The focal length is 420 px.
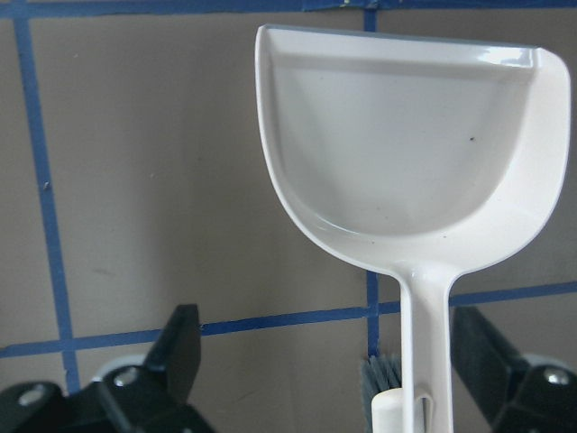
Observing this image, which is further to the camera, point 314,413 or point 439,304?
point 314,413

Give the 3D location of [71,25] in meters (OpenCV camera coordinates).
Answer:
(-0.154, -0.130, 0.288)

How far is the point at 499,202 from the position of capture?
33.1 cm

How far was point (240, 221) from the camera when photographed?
0.324 meters

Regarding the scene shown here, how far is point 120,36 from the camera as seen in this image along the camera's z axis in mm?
293

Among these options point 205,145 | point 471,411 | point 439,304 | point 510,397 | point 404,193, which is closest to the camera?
point 510,397

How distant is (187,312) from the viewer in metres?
0.133

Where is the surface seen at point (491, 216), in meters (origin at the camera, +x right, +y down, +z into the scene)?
(0.152, 0.002, 0.328)

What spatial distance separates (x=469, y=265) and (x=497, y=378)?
18.6 centimetres

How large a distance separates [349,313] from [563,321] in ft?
0.651

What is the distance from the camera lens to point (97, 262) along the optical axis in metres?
0.314

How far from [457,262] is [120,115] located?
0.851 ft

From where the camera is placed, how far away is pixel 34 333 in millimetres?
315

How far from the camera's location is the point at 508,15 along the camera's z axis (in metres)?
0.327

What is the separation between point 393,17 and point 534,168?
0.506 feet

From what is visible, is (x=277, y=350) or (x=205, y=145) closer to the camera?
(x=205, y=145)

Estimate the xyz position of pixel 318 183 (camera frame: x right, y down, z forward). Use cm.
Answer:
(1.7, -2.4, 32.1)

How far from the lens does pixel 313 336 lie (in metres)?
0.346

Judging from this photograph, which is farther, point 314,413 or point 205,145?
point 314,413

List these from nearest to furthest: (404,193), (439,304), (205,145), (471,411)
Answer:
(439,304) → (205,145) → (404,193) → (471,411)

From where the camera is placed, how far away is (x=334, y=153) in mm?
322

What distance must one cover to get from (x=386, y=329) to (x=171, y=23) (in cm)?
28.9

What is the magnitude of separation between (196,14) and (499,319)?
0.348 meters
